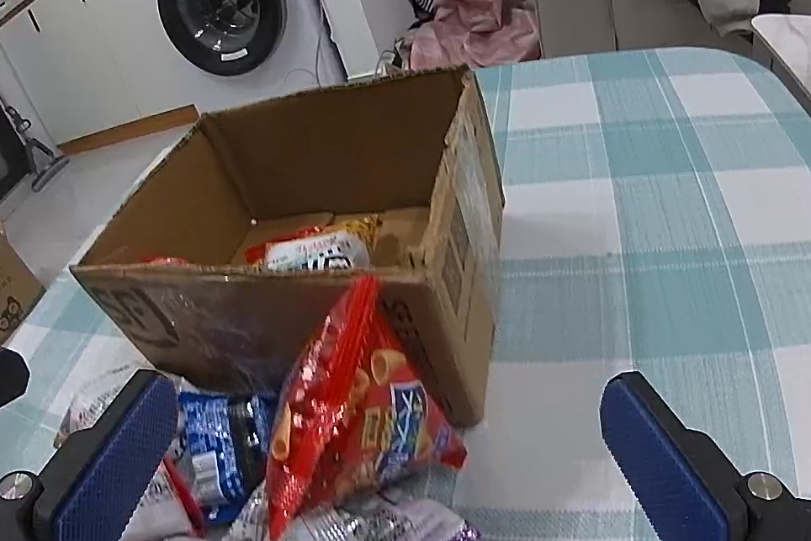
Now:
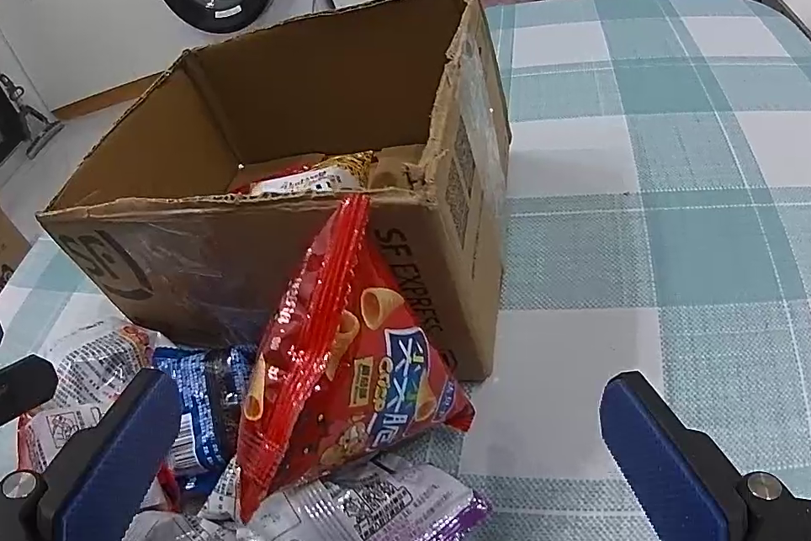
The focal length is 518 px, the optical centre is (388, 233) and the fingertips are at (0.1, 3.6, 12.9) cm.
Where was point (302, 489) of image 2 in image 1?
[319, 516]
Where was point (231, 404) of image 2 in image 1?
[253, 443]
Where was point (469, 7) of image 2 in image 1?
[467, 91]
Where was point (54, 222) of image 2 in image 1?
[88, 276]
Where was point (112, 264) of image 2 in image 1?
[141, 316]
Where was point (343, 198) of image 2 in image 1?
[356, 277]
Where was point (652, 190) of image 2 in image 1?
[633, 251]
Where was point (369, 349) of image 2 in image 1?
[377, 400]
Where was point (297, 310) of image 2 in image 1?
[318, 368]
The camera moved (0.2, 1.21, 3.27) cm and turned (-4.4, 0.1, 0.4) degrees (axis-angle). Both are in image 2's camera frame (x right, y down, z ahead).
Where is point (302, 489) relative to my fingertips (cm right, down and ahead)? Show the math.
In image 1: (319, 516)
Lens distortion: too large to triangulate
Estimated depth ≈ 15.8 cm
Right of the camera ≈ -2.9 cm
Down from the camera ≈ 8.7 cm
From the fingertips = (right, down, depth) - fingertips = (-2.9, 8.7, 15.8) - (0.1, 3.6, 12.9) = (-3.0, 5.1, 2.9) cm
Between the fingers? no
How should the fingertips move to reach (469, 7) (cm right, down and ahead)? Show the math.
In image 1: (467, 91)
Lens distortion: too large to triangulate
Estimated depth ≈ 23.8 cm
Right of the camera ≈ 4.0 cm
Down from the camera ≈ -11.2 cm
From the fingertips = (right, down, depth) - fingertips = (4.0, -11.2, 23.8) - (0.1, 3.6, 12.9) = (3.9, -14.8, 10.9) cm
Between the fingers? no
